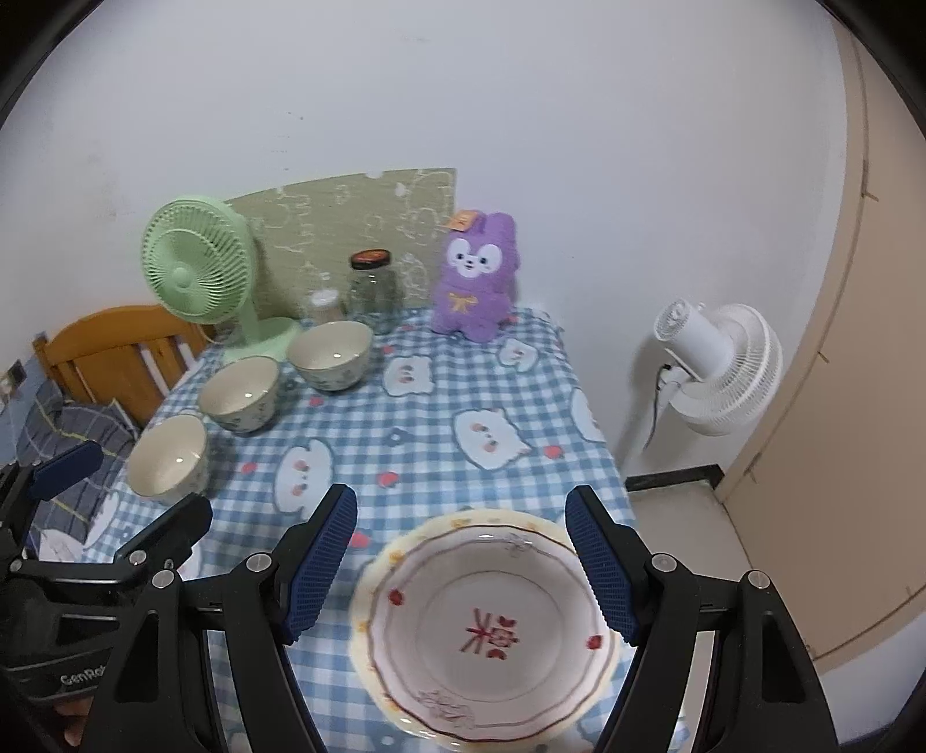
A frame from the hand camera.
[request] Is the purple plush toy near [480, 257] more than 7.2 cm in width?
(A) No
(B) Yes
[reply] B
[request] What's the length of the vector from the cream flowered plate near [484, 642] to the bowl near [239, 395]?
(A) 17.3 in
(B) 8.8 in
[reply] A
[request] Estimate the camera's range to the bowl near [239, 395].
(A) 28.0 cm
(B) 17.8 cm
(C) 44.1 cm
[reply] C
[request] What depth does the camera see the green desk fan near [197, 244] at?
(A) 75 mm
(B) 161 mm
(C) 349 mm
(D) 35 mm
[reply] C
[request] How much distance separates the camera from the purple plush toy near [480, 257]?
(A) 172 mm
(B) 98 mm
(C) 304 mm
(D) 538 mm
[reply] D
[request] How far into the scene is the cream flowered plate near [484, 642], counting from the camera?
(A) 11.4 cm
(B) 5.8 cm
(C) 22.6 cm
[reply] C
